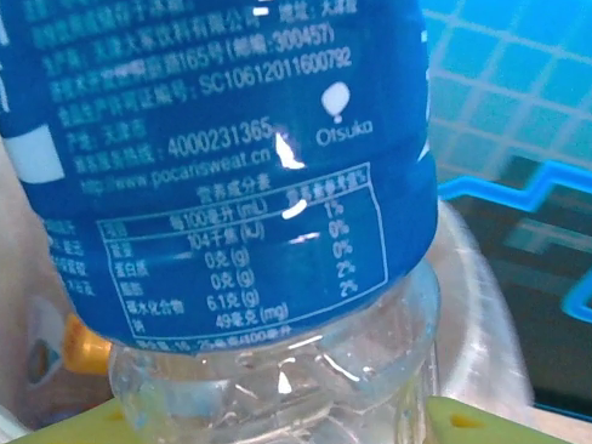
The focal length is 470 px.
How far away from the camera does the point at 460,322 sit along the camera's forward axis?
22.7cm

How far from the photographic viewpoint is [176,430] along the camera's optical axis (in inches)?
2.72

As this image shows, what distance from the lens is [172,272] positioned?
0.201 feet

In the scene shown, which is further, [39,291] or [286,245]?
[39,291]

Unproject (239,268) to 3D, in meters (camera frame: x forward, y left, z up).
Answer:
(0.061, 0.007, -0.006)

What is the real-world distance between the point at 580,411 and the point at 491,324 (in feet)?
1.535

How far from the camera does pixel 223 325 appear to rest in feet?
0.206

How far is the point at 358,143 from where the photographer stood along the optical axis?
0.206ft

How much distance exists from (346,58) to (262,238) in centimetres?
2.5

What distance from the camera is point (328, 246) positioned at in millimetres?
64

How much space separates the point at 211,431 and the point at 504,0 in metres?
0.329

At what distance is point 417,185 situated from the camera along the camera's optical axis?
0.237 ft

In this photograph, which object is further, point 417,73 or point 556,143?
point 556,143

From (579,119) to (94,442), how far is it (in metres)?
0.383

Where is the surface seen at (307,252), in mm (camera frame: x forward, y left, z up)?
(63, -2, -4)

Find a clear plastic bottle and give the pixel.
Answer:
[229,140]

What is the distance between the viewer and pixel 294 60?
57 millimetres

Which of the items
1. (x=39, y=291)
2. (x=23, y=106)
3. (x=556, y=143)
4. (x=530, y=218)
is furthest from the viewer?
(x=530, y=218)
